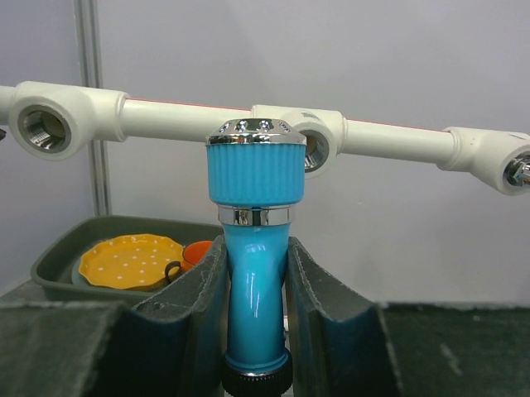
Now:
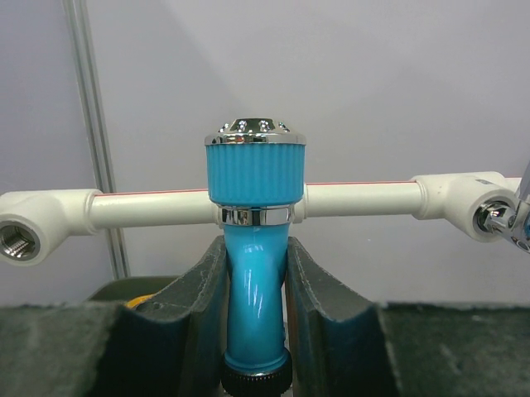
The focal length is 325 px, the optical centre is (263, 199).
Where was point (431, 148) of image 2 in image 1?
[436, 119]
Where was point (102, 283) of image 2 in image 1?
[82, 218]
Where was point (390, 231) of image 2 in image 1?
[382, 197]
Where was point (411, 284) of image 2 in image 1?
[393, 249]
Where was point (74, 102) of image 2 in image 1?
[67, 17]
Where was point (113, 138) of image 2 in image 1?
[108, 66]
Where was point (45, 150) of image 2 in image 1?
[32, 66]
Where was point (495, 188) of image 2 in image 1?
[527, 143]
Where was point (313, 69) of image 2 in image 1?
[334, 19]
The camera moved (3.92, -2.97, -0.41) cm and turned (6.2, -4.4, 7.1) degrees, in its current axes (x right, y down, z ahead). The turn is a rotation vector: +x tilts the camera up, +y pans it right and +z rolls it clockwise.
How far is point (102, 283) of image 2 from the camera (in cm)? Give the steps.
In image 1: (82, 218)
Lens distortion: small
Without the rotation = (82, 218) rotated by (-6.2, 4.4, -7.1) degrees = (117, 273)
Parallax in x = 117 - 102 = 15 px
Pixels from centre = 117 - 263 = -146 px
Depth = (focal length * move right - pixels from centre * move ahead) / parallax = (325 * 3.92 - (-146) * (-0.41)) / 15 = (1274 - 59.86) / 15 = 1214.14 / 15 = 80.9 cm
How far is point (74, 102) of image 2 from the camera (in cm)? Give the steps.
In image 1: (67, 17)
Lens distortion: small
Without the rotation = (67, 17) rotated by (-6.2, 4.4, -7.1) degrees = (91, 88)
Parallax in x = 91 - 74 = 17 px
Pixels from centre = 91 - 263 = -172 px
Depth = (focal length * move right - pixels from centre * move ahead) / parallax = (325 * 3.92 - (-172) * (-0.41)) / 17 = (1274 - 70.52) / 17 = 1203.48 / 17 = 70.8 cm
